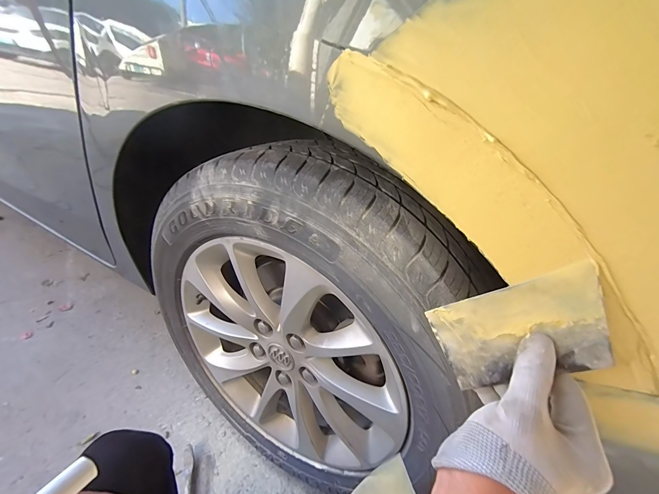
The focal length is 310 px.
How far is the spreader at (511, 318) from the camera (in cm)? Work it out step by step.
Edge pixels: (447, 360), (604, 309)
Physical size ≈ 13.2 cm
Size in the image = √((604 − 447)² + (360 − 309)²) = 165 px
Distance = focal length × physical size / size in the image = 310 × 13.2 / 165 = 24.8 cm
